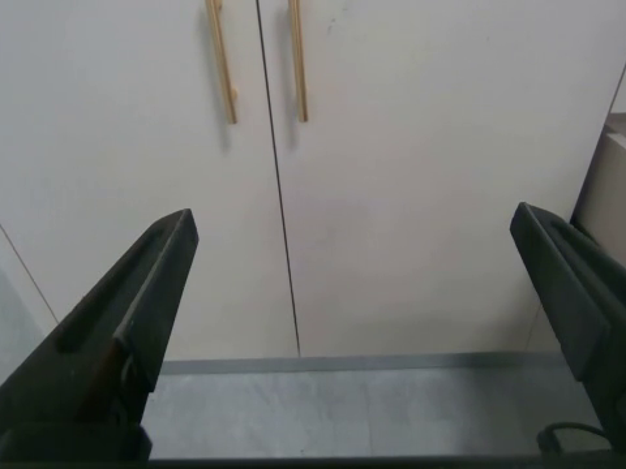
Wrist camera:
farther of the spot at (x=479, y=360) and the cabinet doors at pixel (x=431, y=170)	the spot at (x=479, y=360)
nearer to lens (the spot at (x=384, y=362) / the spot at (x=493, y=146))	the spot at (x=493, y=146)
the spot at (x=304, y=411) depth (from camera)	815 millimetres
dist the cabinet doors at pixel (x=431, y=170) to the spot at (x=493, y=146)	80 millimetres
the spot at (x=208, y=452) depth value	759 millimetres
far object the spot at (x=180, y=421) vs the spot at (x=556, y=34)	the spot at (x=180, y=421)
